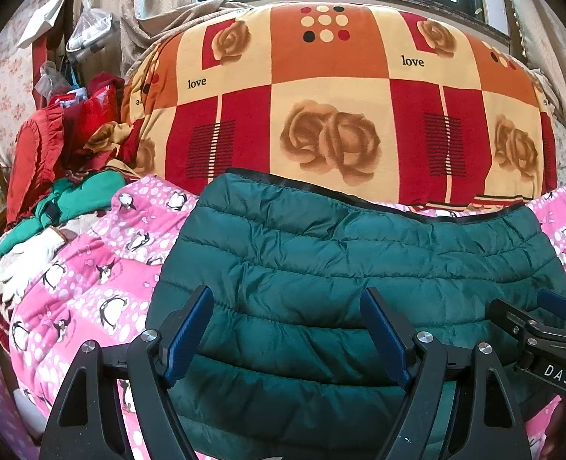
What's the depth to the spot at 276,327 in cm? 14.2 cm.
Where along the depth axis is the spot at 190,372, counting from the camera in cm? 11.6 cm.
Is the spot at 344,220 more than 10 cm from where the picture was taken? Yes.
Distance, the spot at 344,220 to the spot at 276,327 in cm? 11.6 cm.
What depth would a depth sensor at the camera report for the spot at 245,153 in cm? 47.4 cm.
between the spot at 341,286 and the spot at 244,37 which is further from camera The spot at 244,37.
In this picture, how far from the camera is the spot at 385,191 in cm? 42.4 cm.
